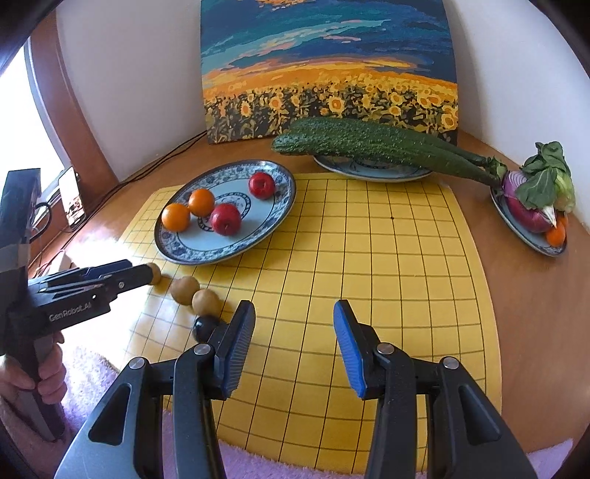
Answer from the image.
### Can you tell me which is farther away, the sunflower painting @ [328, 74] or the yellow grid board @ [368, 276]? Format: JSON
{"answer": "sunflower painting"}

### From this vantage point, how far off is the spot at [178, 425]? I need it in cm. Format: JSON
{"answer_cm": 3.9}

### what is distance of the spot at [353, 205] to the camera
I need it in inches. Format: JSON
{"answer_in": 9.0}

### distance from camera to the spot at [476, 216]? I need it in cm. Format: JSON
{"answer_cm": 19.5}

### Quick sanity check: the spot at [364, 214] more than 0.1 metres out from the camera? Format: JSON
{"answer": true}

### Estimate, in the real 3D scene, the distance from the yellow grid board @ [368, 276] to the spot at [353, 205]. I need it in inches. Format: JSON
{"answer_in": 3.4}

